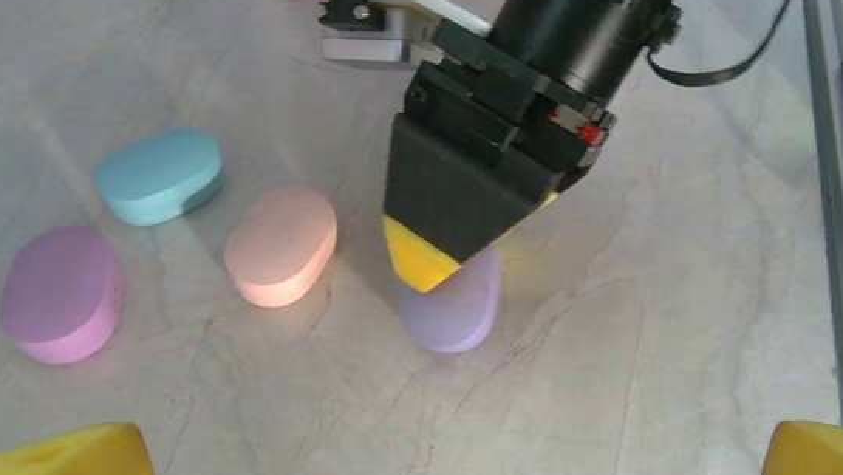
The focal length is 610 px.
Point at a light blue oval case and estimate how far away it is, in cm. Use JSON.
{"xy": [158, 175], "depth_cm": 29.1}
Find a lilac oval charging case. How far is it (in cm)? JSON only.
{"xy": [453, 307], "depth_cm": 26.3}
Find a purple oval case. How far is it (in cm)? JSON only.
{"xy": [61, 293], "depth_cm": 24.8}
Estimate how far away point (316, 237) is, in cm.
27.6
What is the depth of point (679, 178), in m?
0.35
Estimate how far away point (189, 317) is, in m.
0.27
